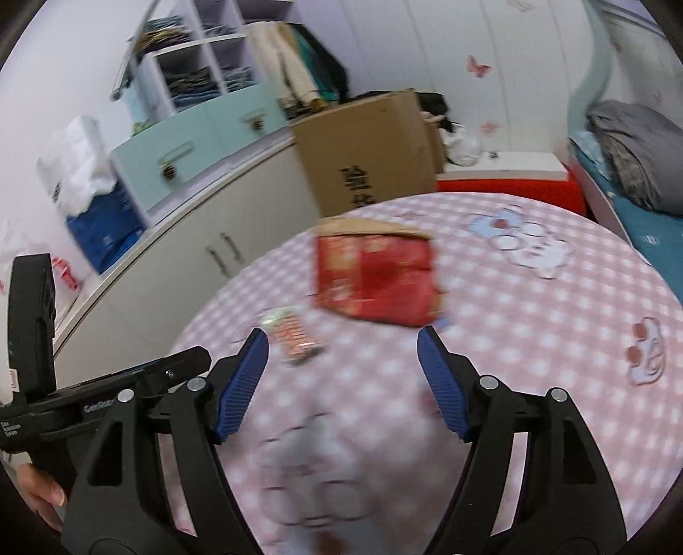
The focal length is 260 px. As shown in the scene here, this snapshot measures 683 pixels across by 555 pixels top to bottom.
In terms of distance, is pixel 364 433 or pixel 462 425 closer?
pixel 462 425

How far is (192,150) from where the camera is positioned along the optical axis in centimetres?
73.2

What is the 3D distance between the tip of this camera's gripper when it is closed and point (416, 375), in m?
0.074

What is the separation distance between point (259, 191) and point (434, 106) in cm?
95.0

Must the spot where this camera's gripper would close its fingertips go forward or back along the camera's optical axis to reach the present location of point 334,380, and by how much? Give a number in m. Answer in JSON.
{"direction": "forward", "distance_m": 0.055}

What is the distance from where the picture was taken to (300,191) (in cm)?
105.8

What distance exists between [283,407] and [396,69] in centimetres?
158.1

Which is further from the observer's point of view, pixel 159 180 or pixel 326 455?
pixel 159 180

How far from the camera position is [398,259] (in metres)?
0.207

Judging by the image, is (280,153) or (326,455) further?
(280,153)

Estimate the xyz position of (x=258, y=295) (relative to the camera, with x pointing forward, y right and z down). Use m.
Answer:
(0.305, -0.101, 0.039)

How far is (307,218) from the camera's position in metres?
1.107

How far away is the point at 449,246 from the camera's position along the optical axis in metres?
0.260

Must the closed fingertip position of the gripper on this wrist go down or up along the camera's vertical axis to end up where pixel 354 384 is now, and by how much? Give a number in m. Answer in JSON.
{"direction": "down", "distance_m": 0.051}

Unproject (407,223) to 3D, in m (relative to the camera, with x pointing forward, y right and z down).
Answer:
(0.322, 0.080, -0.049)

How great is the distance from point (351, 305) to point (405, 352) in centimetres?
6.4

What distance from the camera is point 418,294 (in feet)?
0.648

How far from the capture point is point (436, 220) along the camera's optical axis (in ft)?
1.001

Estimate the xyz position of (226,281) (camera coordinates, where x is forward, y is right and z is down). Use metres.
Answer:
(0.797, -0.380, 0.062)

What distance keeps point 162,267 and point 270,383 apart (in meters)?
0.612

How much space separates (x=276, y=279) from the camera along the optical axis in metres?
0.319

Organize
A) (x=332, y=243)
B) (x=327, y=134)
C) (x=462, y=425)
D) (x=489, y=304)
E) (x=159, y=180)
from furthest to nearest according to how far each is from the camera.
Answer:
(x=327, y=134)
(x=159, y=180)
(x=332, y=243)
(x=489, y=304)
(x=462, y=425)

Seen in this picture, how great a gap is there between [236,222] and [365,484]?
2.745 ft

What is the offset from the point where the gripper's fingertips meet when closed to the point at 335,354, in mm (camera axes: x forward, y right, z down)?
(75, -7, 37)

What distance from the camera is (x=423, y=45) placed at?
3.267 feet

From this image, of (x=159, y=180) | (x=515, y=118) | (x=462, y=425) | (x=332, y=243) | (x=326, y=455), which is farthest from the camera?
(x=515, y=118)

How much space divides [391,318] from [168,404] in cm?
17.0
